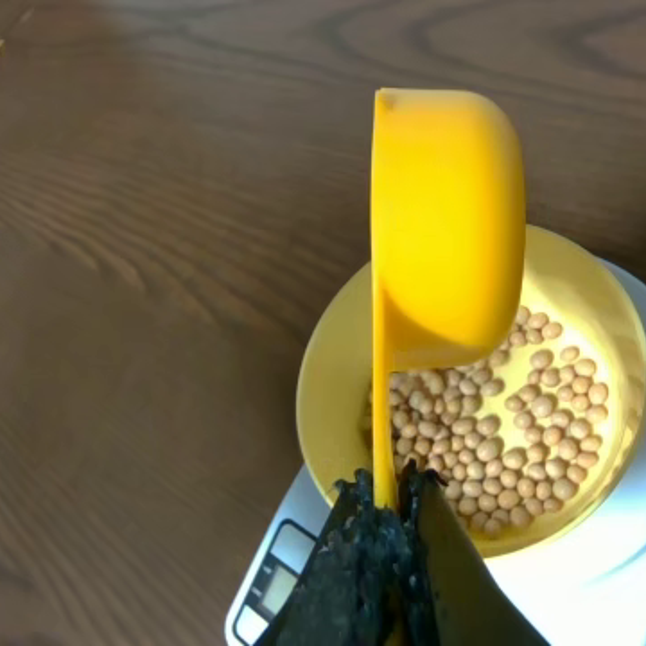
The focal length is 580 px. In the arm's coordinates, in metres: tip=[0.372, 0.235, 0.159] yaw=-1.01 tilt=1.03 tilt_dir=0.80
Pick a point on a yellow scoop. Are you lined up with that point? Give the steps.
Yellow scoop: at (447, 200)
Spot straight below the gripper: (519, 613)
Gap right in the picture ~ 0.021 m (measured parallel to the ground, though from here the point appears left of the landing spot)
Gap up in the picture ~ 0.052 m
Picture right, in the arm's axes = (cos(yaw), sin(yaw)) = (cos(-1.01), sin(-1.01)) = (0.532, -0.847)
Picture up, in the arm's axes = (-sin(yaw), cos(yaw)) = (0.847, 0.532)
Move = gap right * picture right + gap up * picture up = 0.021 * (0.532, -0.847) + 0.052 * (0.847, 0.532) = (0.055, 0.010) m
Goal = tip + move = (0.372, 0.235) + (0.055, 0.010) = (0.427, 0.245) m
Length of the move = sqrt(0.055**2 + 0.010**2) = 0.056 m
Lined up (within 0.02 m)? 0.056 >= 0.02, so no
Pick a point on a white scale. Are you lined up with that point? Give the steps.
White scale: at (607, 566)
Spot straight below the gripper: (519, 613)
Gap right in the picture ~ 0.033 m
Gap up in the picture ~ 0.013 m
Picture right, in the arm's axes = (cos(yaw), sin(yaw)) = (cos(-1.01), sin(-1.01)) = (0.532, -0.847)
Picture up, in the arm's axes = (-sin(yaw), cos(yaw)) = (0.847, 0.532)
Move = gap right * picture right + gap up * picture up = 0.033 * (0.532, -0.847) + 0.013 * (0.847, 0.532) = (0.029, -0.021) m
Goal = tip + move = (0.372, 0.235) + (0.029, -0.021) = (0.401, 0.214) m
Length of the move = sqrt(0.029**2 + (-0.021)**2) = 0.036 m
Lined up (within 0.02 m)? 0.036 >= 0.02, so no
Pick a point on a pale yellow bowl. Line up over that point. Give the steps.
Pale yellow bowl: at (571, 289)
Spot straight below the gripper: (519, 613)
Gap right in the picture ~ 0.039 m
Gap up in the picture ~ 0.096 m
Picture right, in the arm's axes = (cos(yaw), sin(yaw)) = (cos(-1.01), sin(-1.01)) = (0.532, -0.847)
Picture up, in the arm's axes = (-sin(yaw), cos(yaw)) = (0.847, 0.532)
Move = gap right * picture right + gap up * picture up = 0.039 * (0.532, -0.847) + 0.096 * (0.847, 0.532) = (0.102, 0.018) m
Goal = tip + move = (0.372, 0.235) + (0.102, 0.018) = (0.474, 0.253) m
Length of the move = sqrt(0.102**2 + 0.018**2) = 0.104 m
Already lined up (within 0.02 m)? 0.104 >= 0.02, so no
